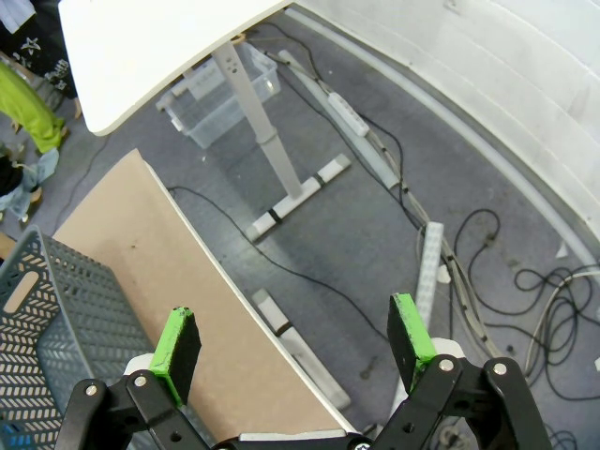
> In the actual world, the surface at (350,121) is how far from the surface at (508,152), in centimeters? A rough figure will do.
68
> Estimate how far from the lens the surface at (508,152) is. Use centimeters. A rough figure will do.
116
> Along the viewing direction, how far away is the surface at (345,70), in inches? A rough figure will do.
60
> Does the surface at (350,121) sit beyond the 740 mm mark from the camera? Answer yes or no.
yes
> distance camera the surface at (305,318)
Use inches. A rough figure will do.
48
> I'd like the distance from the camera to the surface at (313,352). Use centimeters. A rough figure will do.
118
